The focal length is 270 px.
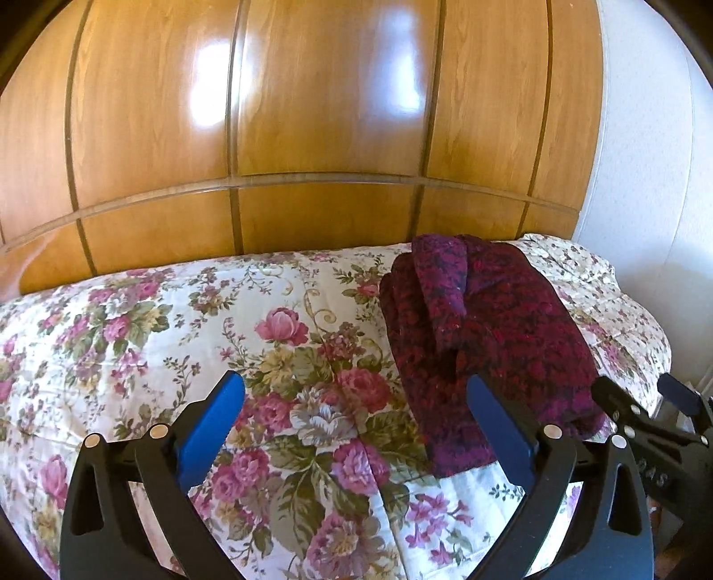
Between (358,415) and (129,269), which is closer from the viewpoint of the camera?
(358,415)

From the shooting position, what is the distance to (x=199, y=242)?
0.491 m

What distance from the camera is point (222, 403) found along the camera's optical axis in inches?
3.54

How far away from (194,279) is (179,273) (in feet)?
0.203

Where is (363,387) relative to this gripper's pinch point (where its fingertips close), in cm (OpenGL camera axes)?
(0.7, -5.7, -14.2)

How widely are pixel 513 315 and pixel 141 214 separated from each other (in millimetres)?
632

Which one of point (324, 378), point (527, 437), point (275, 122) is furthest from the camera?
point (275, 122)

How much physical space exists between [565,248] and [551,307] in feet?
2.055

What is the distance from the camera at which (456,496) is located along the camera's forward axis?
17.6 centimetres

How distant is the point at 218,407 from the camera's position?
8.6cm

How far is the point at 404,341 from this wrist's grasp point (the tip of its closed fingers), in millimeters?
113

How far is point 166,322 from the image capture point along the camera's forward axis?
31.5 cm

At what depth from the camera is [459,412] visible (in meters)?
0.168

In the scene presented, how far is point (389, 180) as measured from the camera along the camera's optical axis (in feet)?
1.771

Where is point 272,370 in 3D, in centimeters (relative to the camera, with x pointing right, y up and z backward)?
(-9.1, -7.7, -28.0)

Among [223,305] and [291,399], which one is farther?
[223,305]

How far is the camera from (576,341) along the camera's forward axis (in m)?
0.188

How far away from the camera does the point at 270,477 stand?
7.21 inches

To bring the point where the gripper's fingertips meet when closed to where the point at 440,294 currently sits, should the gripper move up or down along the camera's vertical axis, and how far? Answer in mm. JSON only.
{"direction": "up", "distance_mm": 38}

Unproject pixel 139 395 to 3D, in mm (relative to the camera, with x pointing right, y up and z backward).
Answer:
(-243, -109, -222)

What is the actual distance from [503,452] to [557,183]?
0.952m

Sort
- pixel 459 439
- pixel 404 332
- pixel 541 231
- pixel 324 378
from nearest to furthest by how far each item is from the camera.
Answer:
pixel 459 439, pixel 404 332, pixel 324 378, pixel 541 231

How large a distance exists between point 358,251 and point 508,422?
0.470 m

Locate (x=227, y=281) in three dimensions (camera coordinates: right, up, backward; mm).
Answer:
(-201, 27, -398)

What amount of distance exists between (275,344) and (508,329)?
0.248m

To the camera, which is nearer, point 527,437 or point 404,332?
point 527,437

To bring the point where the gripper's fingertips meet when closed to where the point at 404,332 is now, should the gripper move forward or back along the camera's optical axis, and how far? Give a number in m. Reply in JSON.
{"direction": "forward", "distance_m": 0.110}
